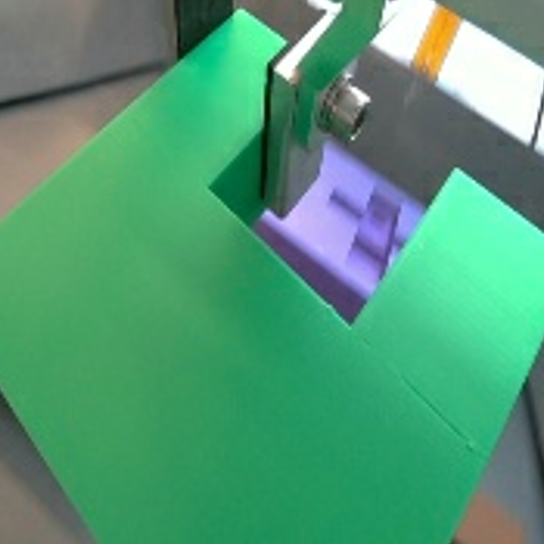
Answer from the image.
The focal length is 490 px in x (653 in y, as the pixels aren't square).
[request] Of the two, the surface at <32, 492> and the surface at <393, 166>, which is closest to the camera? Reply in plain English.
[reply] In this photo, of the surface at <32, 492> and the surface at <393, 166>, the one closer to the camera is the surface at <32, 492>.
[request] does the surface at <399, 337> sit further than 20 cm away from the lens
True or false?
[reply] false
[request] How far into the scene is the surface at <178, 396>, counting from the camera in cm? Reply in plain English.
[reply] From the viewpoint of this photo, the surface at <178, 396> is 9.2 cm away.
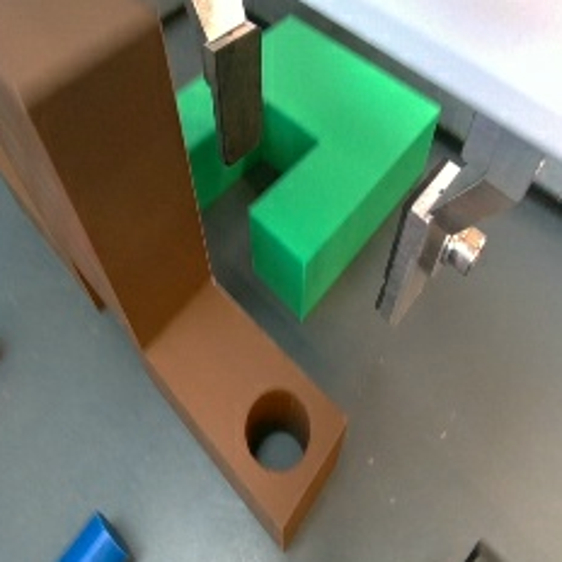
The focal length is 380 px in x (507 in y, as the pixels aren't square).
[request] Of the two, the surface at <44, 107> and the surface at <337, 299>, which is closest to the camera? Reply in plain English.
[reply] In this photo, of the surface at <44, 107> and the surface at <337, 299>, the one closer to the camera is the surface at <44, 107>.
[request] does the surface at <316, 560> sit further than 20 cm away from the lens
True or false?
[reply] false
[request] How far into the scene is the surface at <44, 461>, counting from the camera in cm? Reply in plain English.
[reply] From the viewpoint of this photo, the surface at <44, 461> is 13.7 cm away.
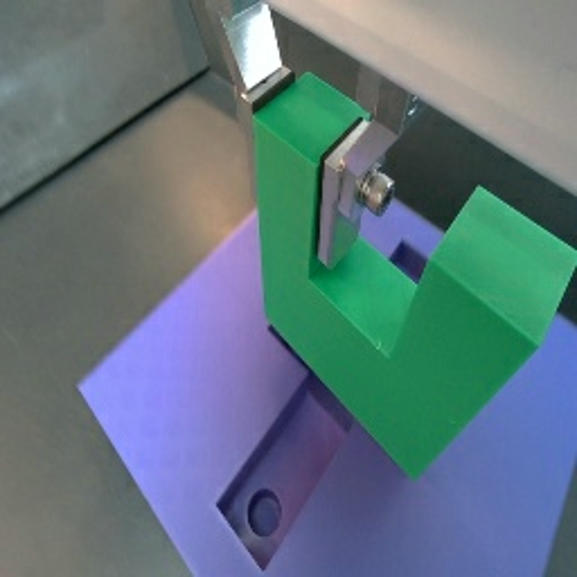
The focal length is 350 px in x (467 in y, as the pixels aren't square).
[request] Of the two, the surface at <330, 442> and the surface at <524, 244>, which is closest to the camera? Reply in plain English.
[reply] In this photo, of the surface at <330, 442> and the surface at <524, 244>, the one closer to the camera is the surface at <524, 244>.
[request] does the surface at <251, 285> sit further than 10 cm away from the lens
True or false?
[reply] true
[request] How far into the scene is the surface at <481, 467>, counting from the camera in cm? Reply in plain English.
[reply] From the viewpoint of this photo, the surface at <481, 467> is 18.4 cm away.
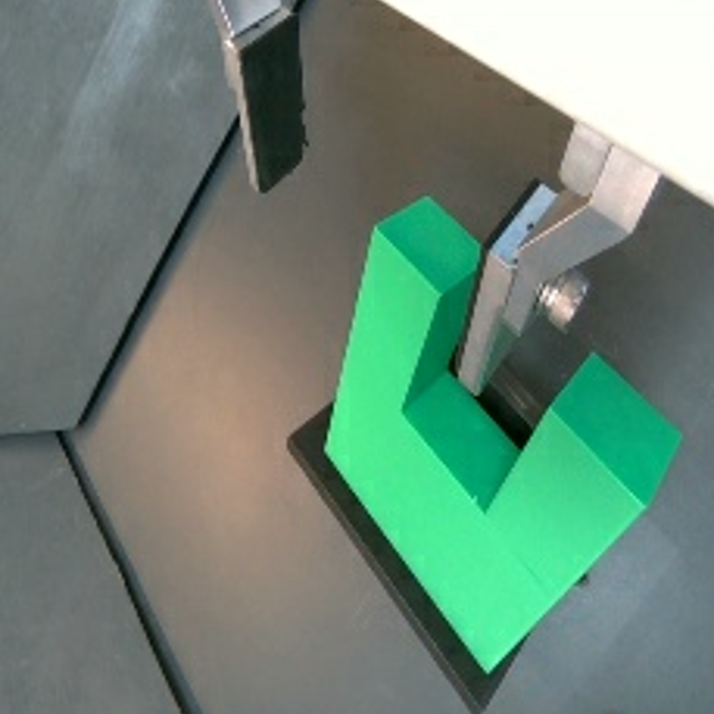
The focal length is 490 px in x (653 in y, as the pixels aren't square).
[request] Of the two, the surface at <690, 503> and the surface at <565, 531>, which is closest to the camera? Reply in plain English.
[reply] In this photo, of the surface at <690, 503> and the surface at <565, 531>, the one closer to the camera is the surface at <565, 531>.
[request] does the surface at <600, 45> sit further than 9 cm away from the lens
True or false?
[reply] false
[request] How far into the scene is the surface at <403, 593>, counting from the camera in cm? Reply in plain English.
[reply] From the viewpoint of this photo, the surface at <403, 593> is 20.7 cm away.
